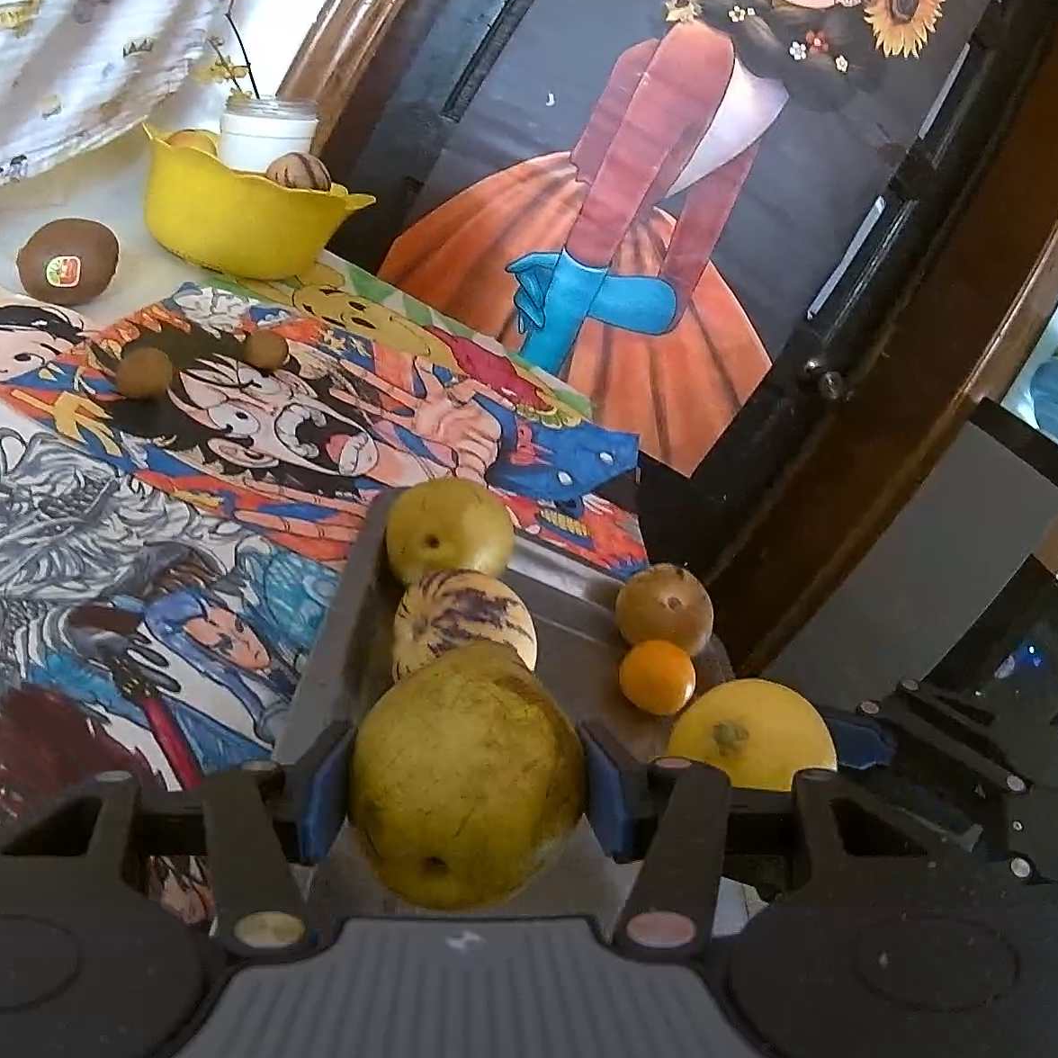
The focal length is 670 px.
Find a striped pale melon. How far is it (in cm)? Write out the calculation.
Position in the image: (452, 609)
Edge pixels: (394, 627), (530, 616)
Apparent size = sqrt((530 - 394)^2 + (627 - 616)^2) = 136 px
Physical size: about 4.6 cm
Distance from the camera = focal length * physical size / apparent size = 670 * 4.6 / 136 = 22.7 cm
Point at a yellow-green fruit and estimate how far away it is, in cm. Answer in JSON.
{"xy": [467, 764], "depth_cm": 11.8}
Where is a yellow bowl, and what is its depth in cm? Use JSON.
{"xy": [227, 219], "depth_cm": 44.1}
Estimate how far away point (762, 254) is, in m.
0.843
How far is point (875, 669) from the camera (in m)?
0.700
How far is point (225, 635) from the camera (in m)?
0.205
